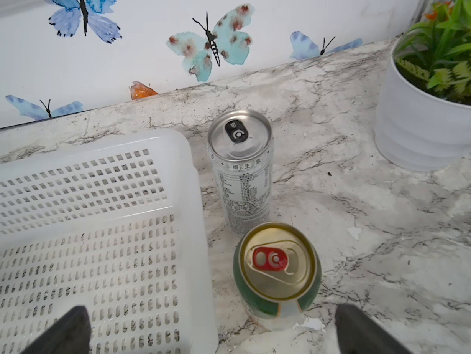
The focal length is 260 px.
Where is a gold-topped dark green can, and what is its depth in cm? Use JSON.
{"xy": [277, 269], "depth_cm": 18.2}
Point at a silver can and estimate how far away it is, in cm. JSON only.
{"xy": [239, 134], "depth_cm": 21.2}
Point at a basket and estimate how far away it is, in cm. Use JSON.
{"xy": [37, 235], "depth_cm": 35.7}
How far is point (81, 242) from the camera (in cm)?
34.5
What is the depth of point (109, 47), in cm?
44.6
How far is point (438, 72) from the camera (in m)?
0.227
